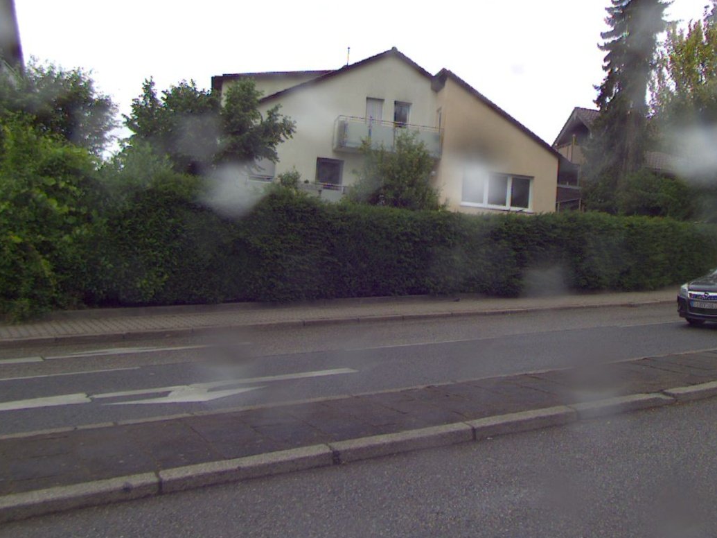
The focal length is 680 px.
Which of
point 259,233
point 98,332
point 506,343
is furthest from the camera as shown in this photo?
point 259,233

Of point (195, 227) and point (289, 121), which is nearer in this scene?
point (195, 227)

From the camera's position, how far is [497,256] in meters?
18.3

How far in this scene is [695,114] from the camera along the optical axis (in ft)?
86.1

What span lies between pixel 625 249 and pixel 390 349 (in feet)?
29.4

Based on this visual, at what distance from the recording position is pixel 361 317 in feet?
44.9

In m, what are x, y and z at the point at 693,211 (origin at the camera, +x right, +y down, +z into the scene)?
(12.16, -2.01, 24.51)

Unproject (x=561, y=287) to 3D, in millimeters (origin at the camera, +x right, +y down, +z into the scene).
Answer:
(5888, 502, 19800)

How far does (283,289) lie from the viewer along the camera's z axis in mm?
15188

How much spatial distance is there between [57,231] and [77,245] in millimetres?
412

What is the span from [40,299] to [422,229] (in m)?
8.78

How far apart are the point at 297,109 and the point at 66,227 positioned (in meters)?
16.9

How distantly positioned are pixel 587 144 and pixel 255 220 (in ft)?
74.2

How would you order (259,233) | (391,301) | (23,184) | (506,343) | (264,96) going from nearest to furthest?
(506,343) < (23,184) < (259,233) < (391,301) < (264,96)

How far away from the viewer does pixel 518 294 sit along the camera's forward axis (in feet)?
58.6

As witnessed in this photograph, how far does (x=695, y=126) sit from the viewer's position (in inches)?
1113

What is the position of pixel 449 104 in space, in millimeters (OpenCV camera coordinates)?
(3848, -6679, 28409)

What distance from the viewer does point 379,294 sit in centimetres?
1651

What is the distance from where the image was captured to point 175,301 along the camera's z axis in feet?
46.1

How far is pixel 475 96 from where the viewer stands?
2862cm

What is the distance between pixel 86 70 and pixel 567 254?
1372 cm

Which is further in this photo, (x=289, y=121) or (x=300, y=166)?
(x=300, y=166)

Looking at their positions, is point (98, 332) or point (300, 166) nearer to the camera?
point (98, 332)
